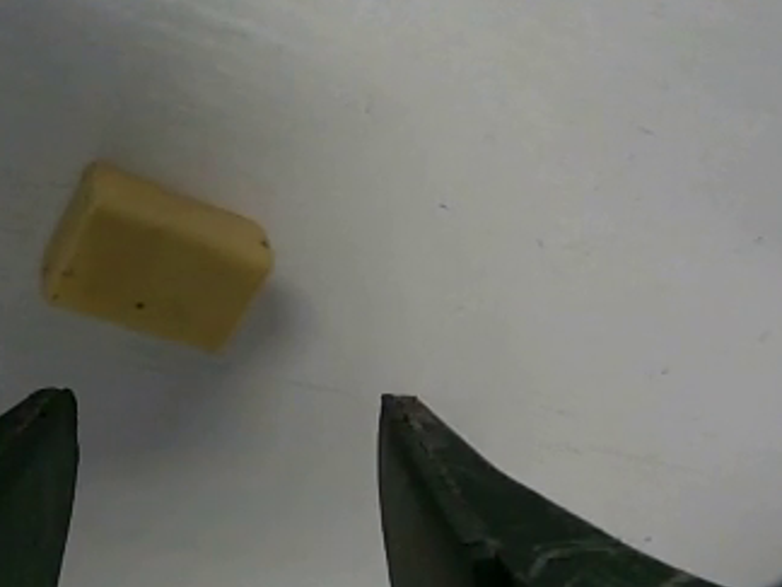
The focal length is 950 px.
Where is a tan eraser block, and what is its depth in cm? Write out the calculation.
Position in the image: (148, 259)
Opposite edges: (60, 225), (253, 301)
Apparent span = sqrt((253 - 60)^2 + (301 - 225)^2) = 207 px
Real span: about 3.4 cm
Depth = focal length * real span / apparent span = 950 * 3.4 / 207 = 15.6 cm
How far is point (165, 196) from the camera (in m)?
0.15
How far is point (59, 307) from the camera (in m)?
0.17
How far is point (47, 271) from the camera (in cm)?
15.4
